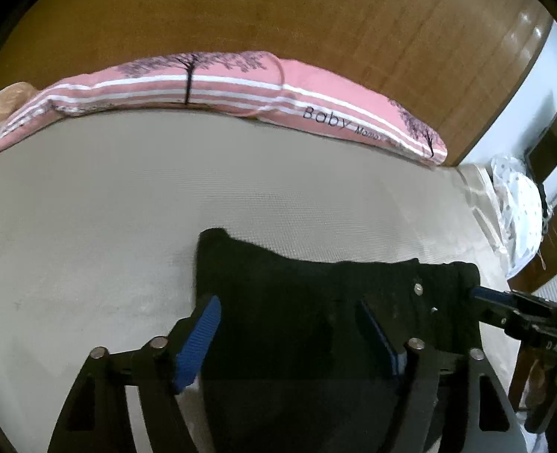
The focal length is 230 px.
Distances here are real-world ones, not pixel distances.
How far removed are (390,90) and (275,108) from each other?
0.40m

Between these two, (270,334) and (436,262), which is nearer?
(270,334)

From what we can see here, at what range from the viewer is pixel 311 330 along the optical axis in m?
0.13

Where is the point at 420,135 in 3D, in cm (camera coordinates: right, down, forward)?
(36.1, -24.0, 47.8)

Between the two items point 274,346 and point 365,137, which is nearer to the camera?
point 274,346

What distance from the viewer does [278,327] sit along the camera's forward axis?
0.433 ft

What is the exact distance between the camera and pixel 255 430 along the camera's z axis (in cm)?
9.7

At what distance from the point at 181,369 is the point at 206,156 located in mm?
248

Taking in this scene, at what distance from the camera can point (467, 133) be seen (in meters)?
0.62

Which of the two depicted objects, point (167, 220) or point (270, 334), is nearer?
point (270, 334)

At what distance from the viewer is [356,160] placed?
1.268ft

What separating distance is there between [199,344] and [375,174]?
391mm

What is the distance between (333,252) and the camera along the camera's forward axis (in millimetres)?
238

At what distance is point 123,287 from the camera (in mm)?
146

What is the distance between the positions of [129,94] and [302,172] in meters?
0.29

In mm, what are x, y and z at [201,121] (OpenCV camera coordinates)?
(-115, -157, 303)

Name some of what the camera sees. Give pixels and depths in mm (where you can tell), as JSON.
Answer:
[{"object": "beige mattress", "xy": [100, 215], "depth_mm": 172}, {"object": "pink striped pillow", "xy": [249, 88], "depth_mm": 300}, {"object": "black pants", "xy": [308, 319], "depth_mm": 136}, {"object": "wooden headboard", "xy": [286, 21]}, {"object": "white dotted cloth", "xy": [520, 215]}]

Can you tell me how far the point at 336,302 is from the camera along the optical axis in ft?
0.47
